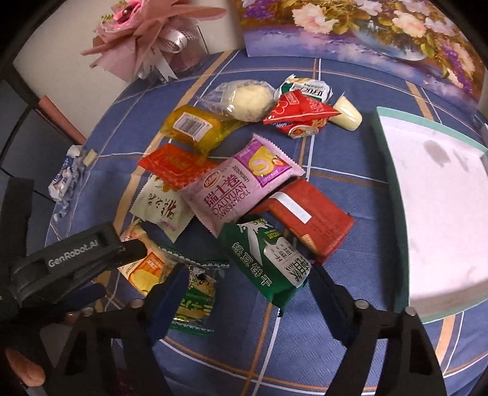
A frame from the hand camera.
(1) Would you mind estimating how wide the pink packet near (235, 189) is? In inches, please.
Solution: 1.9 inches.
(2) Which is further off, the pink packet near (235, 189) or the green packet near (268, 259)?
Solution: The pink packet.
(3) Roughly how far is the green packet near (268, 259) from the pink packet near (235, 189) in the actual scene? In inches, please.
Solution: 2.6 inches.
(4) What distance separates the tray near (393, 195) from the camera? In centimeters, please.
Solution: 13.9 centimeters.
